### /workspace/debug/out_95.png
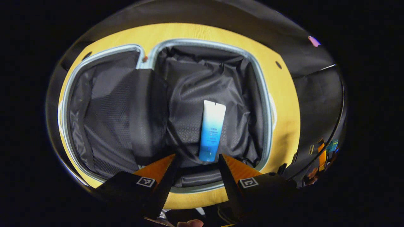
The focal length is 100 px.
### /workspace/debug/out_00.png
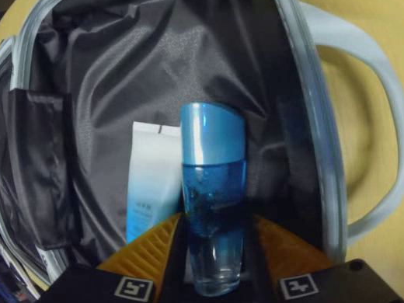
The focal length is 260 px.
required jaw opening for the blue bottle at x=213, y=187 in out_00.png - 35 mm
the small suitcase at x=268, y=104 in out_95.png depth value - 158 mm
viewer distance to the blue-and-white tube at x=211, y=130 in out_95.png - 180 mm
